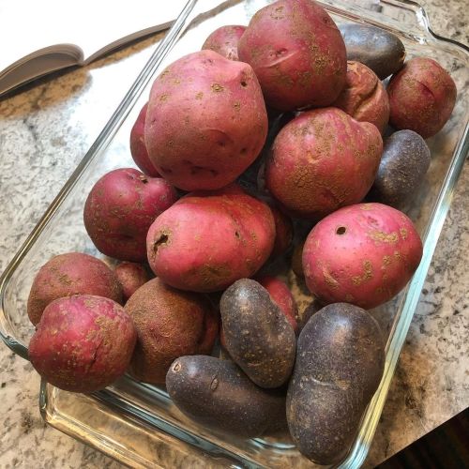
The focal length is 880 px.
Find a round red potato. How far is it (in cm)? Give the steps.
Pixel: (204, 121)
Edge pixels: (189, 189), (219, 55)
Span in the image = sqrt((219 - 189)^2 + (189 - 55)^2) = 137 px
Actual span ≈ 8.0 cm
Distance = focal length * actual span / span in the image = 880 * 8.0 / 137 = 51.4 cm
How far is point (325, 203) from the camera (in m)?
0.550
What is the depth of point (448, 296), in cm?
63.5
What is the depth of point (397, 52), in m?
0.617
